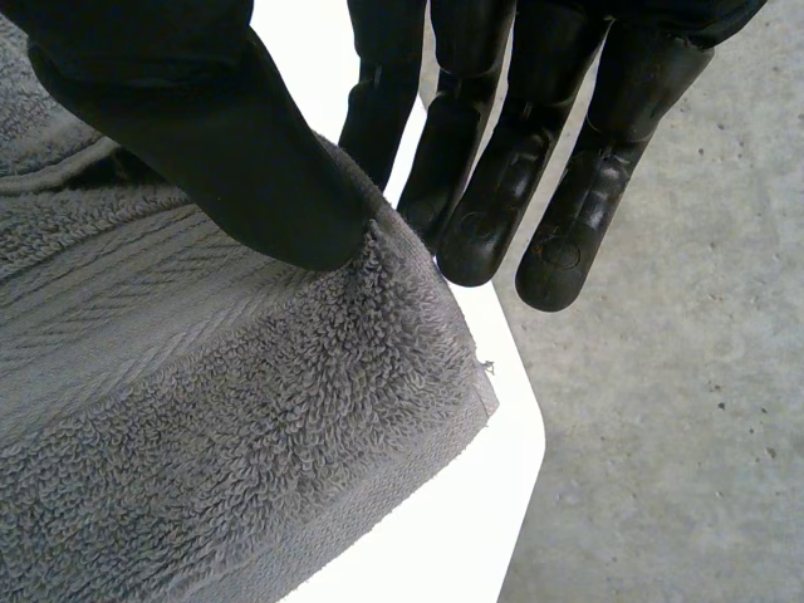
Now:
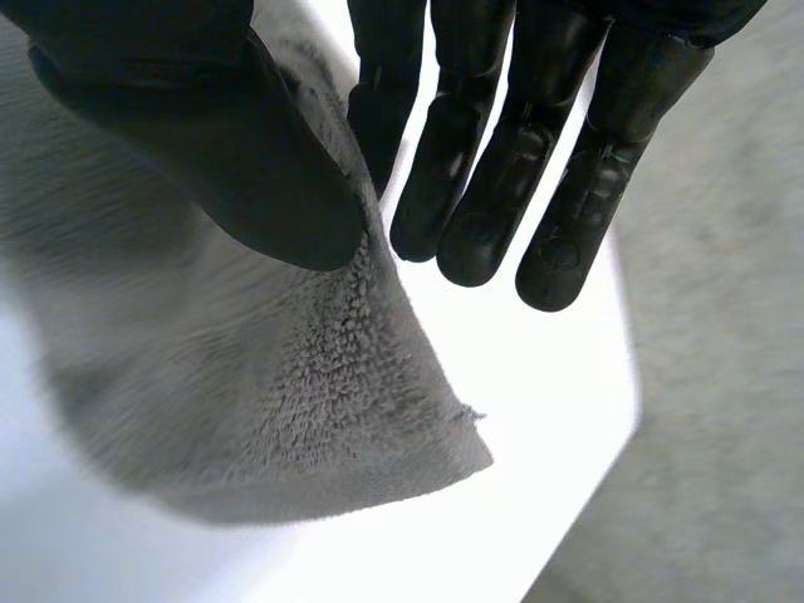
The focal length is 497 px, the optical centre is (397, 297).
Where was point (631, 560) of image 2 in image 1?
[568, 583]
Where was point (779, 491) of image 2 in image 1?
[685, 481]
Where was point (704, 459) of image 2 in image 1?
[615, 464]
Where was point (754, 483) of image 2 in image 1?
[663, 477]
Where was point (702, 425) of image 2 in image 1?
[607, 431]
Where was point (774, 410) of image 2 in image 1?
[666, 403]
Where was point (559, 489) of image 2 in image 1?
[485, 542]
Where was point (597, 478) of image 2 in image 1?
[520, 514]
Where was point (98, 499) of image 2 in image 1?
out of view
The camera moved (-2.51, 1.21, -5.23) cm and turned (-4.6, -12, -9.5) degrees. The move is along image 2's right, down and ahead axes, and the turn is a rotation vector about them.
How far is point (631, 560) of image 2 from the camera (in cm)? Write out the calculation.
In image 1: (568, 583)
Lens distortion: small
With the camera's turn undone = (568, 583) rotated by (4.6, 12, 9.5) degrees = (633, 588)
Disparity in y = 588 - 560 = 28 px
Pixels from centre = 588 - 297 = 291 px
Depth = (focal length × move down - pixels from centre × move ahead) / disparity = (497 × 1.21 - 291 × (-5.23)) / 28 = (601.37 - (-1521.93)) / 28 = 2123.3 / 28 = 75.8 cm
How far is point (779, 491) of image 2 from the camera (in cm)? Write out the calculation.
In image 1: (685, 481)
Lens distortion: small
With the camera's turn undone = (685, 481) rotated by (4.6, 12, 9.5) degrees = (794, 520)
Disparity in y = 520 - 491 = 29 px
Pixels from centre = 520 - 297 = 223 px
Depth = (focal length × move down - pixels from centre × move ahead) / disparity = (497 × 1.21 - 223 × (-5.23)) / 29 = (601.37 - (-1166.29)) / 29 = 1767.66 / 29 = 61.0 cm
